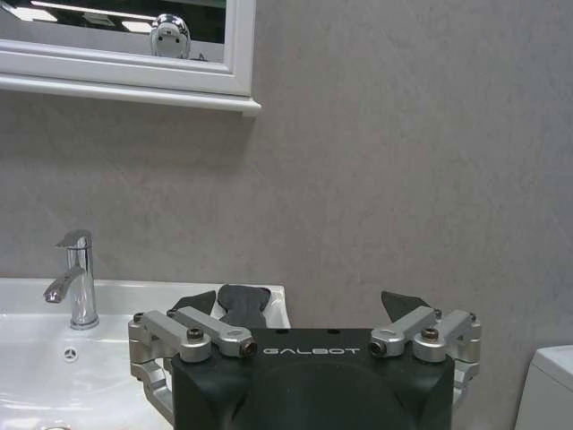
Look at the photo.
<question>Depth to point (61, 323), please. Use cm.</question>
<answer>68.4</answer>
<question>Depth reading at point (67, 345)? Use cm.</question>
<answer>63.7</answer>
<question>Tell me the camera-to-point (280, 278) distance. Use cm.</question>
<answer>79.4</answer>
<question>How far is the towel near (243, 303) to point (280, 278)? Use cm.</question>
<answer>12.5</answer>
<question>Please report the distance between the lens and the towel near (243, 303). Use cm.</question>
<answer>69.9</answer>
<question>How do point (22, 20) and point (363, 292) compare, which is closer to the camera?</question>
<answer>point (22, 20)</answer>
